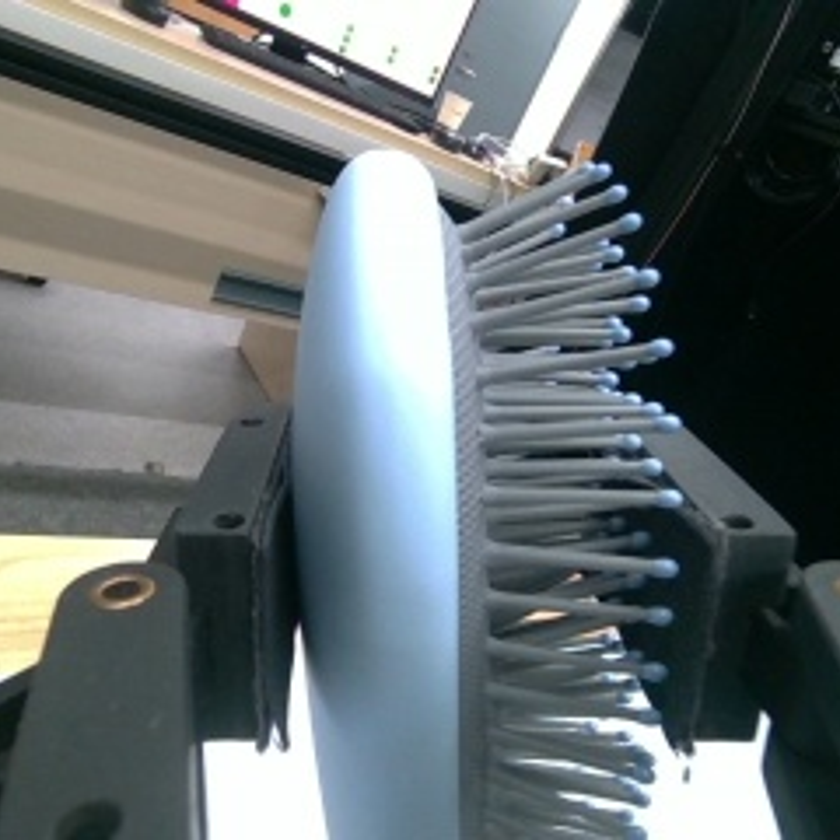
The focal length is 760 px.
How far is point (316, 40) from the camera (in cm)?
149.7
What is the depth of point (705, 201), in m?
1.234
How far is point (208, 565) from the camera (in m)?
0.079
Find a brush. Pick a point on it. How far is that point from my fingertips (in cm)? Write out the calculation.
Where the fingertips would meet: pixel (437, 470), depth ≈ 11.4 cm
Brush: pixel (481, 481), depth ≈ 8.6 cm
Forward = object depth - fingertip depth = 8.6 - 11.4 = -2.8 cm
Right of the fingertips ≈ 0.3 cm
Down from the fingertips ≈ -0.1 cm
Distance = √(forward² + right² + down²) = √((-2.8)² + 0.3² + (-0.1)²) = 2.8 cm
